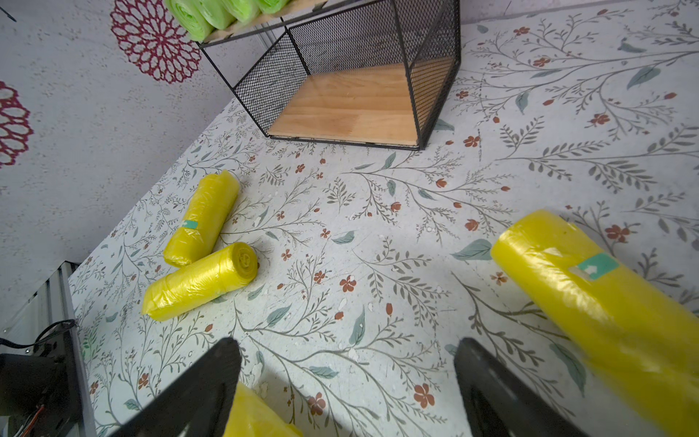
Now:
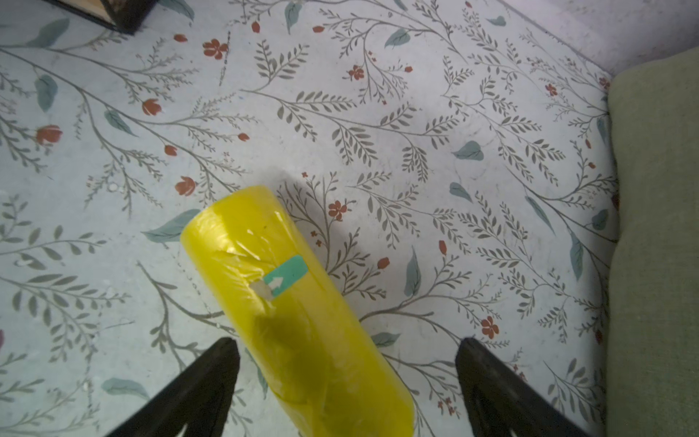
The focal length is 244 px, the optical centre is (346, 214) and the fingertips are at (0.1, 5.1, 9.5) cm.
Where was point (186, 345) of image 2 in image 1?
[496, 333]
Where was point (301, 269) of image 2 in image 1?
[612, 262]
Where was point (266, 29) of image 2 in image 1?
[504, 118]
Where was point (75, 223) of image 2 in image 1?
[414, 249]
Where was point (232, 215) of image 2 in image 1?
[534, 226]
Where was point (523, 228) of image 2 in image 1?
out of view
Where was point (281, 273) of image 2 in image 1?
[594, 263]
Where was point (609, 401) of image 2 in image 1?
out of view
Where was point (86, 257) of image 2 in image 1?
[422, 268]
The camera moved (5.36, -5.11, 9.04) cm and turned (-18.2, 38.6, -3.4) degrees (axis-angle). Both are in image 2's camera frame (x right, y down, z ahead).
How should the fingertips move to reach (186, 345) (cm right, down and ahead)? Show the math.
Same point in image 1: (496, 333)
Lens distortion: small
Corrected for the turn = (496, 333) rotated by (18.2, -38.6, 3.4) degrees = (307, 239)
Parallax in x = 307 − 186 = 121 px
Pixels from centre = 307 − 346 = -39 px
Depth = (focal length × move right − pixels from centre × move ahead) ÷ parallax = (244 × 5.36 − (-39) × 9.04) ÷ 121 = (1307.84 − (-352.56)) ÷ 121 = 1660.4 ÷ 121 = 13.7 cm
Right of the camera ≈ -9.0 cm
Down from the camera ≈ 6.9 cm
Offset = (right, down, depth) − fingertips = (-9.0, 6.9, 13.7) − (0.1, 5.1, 9.5) = (-9.1, 1.8, 4.2) cm
Would closing now pinch that exact spot? no
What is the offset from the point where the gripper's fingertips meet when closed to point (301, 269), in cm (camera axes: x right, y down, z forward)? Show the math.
Same point in image 1: (612, 262)
Lens distortion: small
Corrected for the turn = (612, 262) rotated by (18.2, -38.6, 3.4) degrees = (382, 185)
Parallax in y = 185 − 269 = -84 px
Pixels from centre = 185 − 214 = -29 px
Depth = (focal length × move down − pixels from centre × move ahead) ÷ parallax = (244 × (-5.11) − (-29) × 9.04) ÷ (-84) = (-1246.84 − (-262.16)) ÷ (-84) = -984.68 ÷ (-84) = 11.7 cm
Right of the camera ≈ -2.2 cm
Down from the camera ≈ 2.5 cm
Offset = (right, down, depth) − fingertips = (-2.2, 2.5, 11.7) − (0.1, 5.1, 9.5) = (-2.3, -2.6, 2.2) cm
Would closing now pinch that exact spot? no
